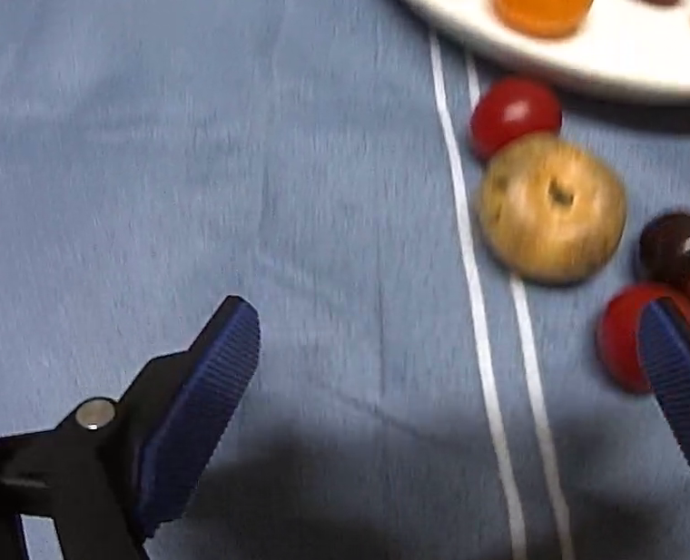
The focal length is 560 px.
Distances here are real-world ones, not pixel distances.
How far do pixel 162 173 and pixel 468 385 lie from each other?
0.122 metres

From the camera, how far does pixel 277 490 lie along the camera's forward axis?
14.3 centimetres

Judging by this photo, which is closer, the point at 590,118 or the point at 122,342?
the point at 122,342

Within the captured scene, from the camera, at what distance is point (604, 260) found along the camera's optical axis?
0.499 feet

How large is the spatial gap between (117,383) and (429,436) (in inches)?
3.55

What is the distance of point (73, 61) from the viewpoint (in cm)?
21.2

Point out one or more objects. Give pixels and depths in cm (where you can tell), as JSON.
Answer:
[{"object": "red plum", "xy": [617, 333], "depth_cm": 13.8}, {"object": "big tan pear", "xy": [551, 208], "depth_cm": 14.7}, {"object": "white oval plate", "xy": [637, 65]}]

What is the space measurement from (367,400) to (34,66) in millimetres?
200

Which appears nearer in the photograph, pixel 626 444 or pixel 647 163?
pixel 626 444

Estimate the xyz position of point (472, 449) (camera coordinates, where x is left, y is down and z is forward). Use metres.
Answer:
(-0.033, 0.048, 0.146)

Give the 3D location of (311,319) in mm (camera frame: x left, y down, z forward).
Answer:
(10, 12, 163)

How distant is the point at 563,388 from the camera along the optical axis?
153 mm

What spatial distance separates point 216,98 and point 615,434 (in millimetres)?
179

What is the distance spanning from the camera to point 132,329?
163 millimetres

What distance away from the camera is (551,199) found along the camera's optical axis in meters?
0.148

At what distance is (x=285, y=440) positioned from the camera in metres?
0.148

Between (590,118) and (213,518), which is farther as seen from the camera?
(590,118)

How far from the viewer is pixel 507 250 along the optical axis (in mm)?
155
